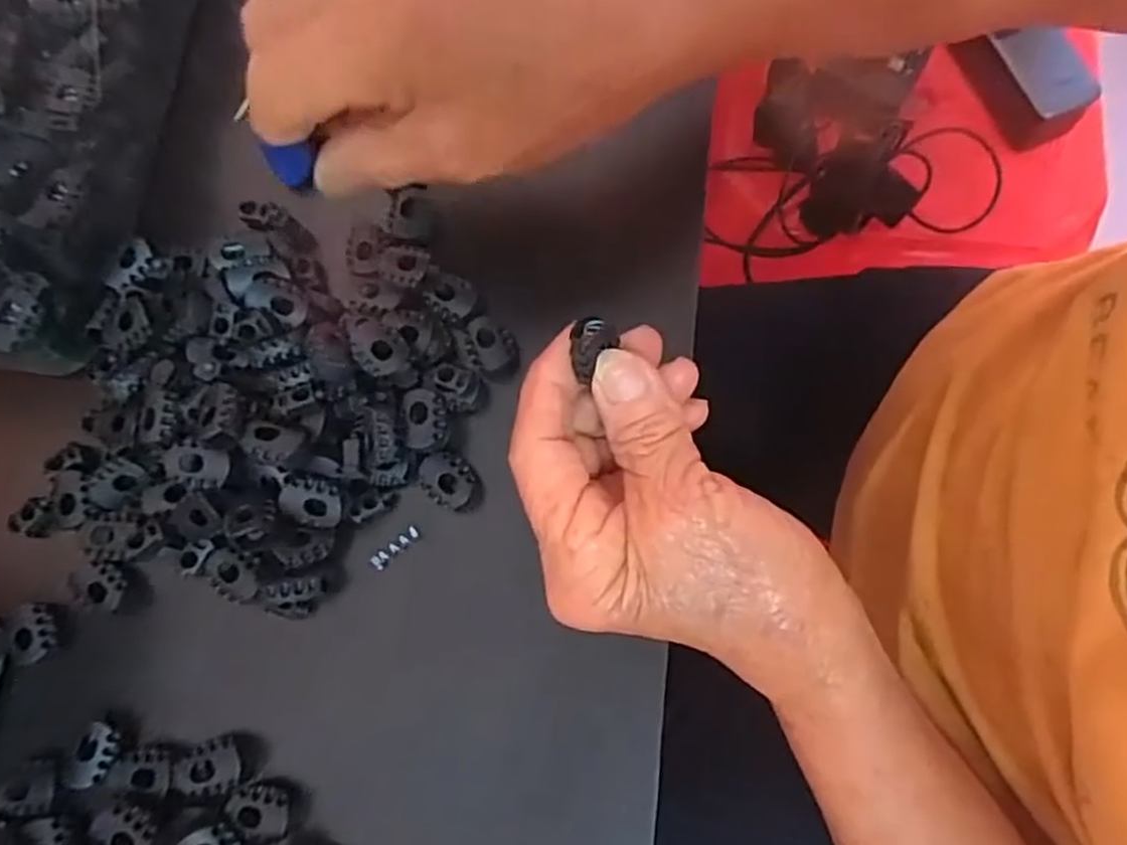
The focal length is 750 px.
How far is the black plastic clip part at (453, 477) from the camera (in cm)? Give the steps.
Opposite edges: (417, 480), (480, 480)
Actual span ~ 2.2 cm
Span in pixels = 480 - 417 = 63 px
Depth = focal length * actual span / span in pixels = 750 * 2.2 / 63 = 26.2 cm
